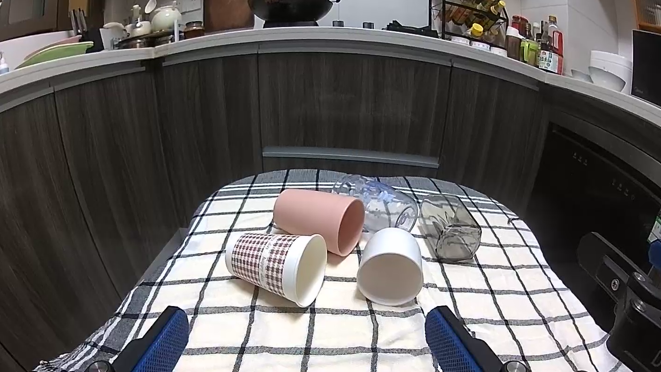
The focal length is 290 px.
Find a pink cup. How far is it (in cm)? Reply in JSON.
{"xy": [319, 220], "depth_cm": 33.3}
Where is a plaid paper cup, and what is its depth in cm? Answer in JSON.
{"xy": [275, 263], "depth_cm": 26.1}
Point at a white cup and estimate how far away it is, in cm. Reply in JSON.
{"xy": [391, 267], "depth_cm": 26.5}
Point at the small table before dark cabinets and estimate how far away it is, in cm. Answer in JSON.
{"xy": [333, 361], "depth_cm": 22.8}
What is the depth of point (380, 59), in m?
0.707
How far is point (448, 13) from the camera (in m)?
0.887
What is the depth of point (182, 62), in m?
0.753
